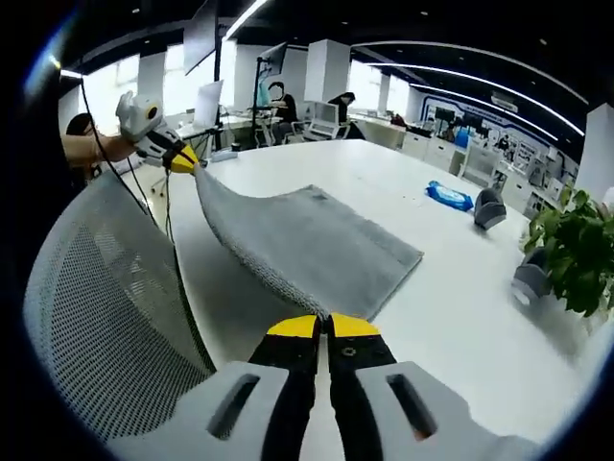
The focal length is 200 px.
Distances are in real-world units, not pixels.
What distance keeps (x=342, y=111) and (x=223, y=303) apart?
3.073m

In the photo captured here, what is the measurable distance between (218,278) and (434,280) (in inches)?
14.13

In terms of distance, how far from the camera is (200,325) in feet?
0.683

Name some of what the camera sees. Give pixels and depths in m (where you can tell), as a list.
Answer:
- plant (576, 244)
- blue packet (451, 197): 0.573 m

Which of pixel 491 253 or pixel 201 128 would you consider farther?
pixel 201 128

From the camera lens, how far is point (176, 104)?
2819 millimetres

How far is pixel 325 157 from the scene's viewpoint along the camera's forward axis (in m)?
0.831

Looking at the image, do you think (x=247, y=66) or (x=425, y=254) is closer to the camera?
(x=425, y=254)

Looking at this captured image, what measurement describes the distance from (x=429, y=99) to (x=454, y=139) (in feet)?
13.916

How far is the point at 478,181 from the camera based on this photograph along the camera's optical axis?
1952mm

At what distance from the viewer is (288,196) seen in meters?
0.498

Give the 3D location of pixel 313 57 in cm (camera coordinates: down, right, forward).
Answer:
(-380.0, -11.2, 348.6)

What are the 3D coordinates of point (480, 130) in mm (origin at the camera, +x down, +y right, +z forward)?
(-2680, 4650, 3956)

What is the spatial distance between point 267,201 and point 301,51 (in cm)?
525.1

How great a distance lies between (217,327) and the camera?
0.211 m

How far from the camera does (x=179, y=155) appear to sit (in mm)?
273

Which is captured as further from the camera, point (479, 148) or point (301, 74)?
point (301, 74)

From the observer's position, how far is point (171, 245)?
317 mm
